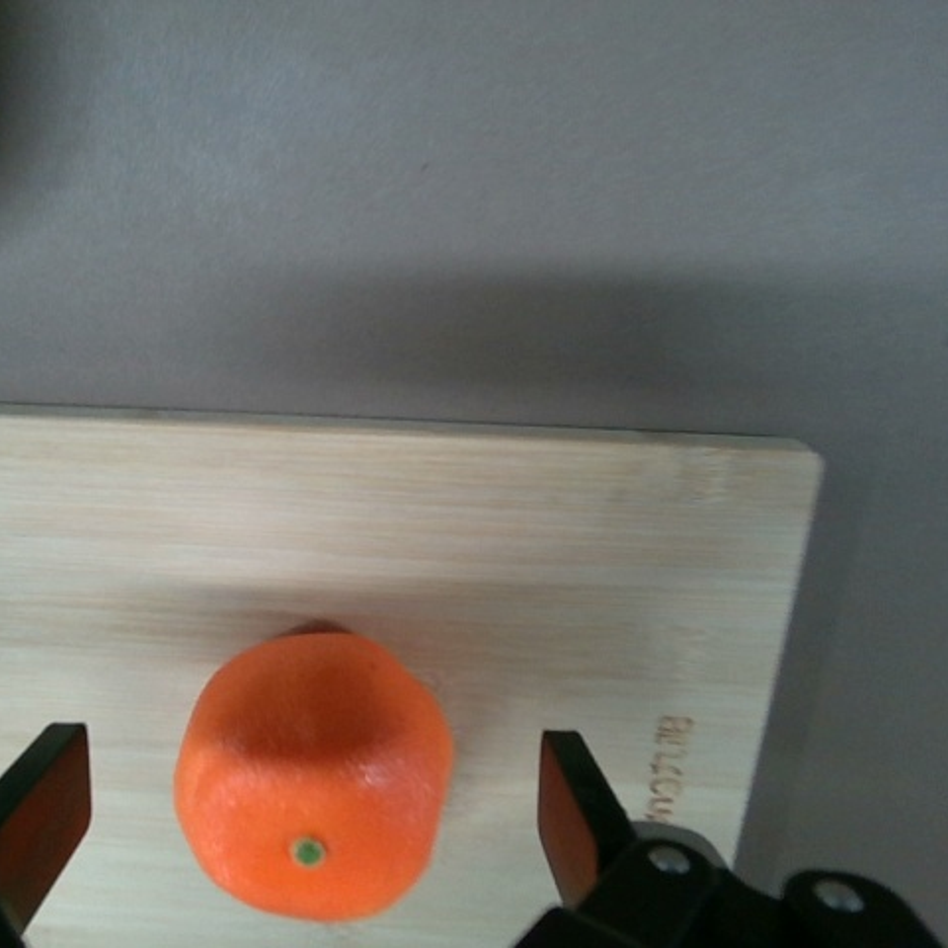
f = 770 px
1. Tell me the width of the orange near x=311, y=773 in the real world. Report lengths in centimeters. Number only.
6.8
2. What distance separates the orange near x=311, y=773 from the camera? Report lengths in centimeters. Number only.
18.0
